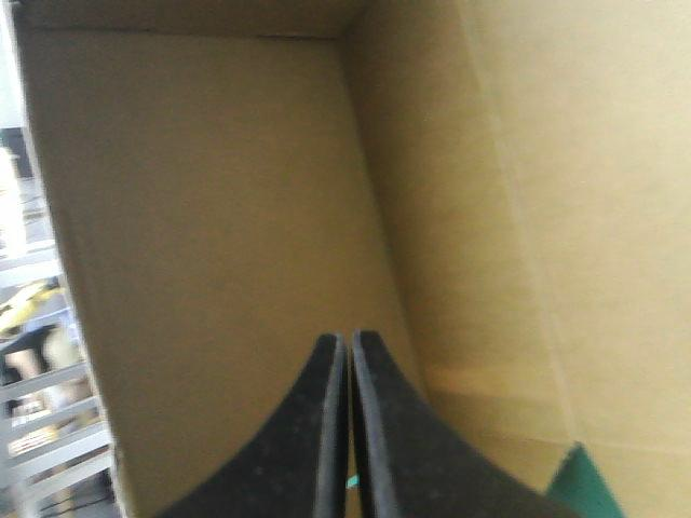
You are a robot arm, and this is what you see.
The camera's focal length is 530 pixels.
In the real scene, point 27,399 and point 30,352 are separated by 0.56m, point to point.
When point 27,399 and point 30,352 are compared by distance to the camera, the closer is point 27,399.
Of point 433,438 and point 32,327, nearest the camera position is point 433,438.
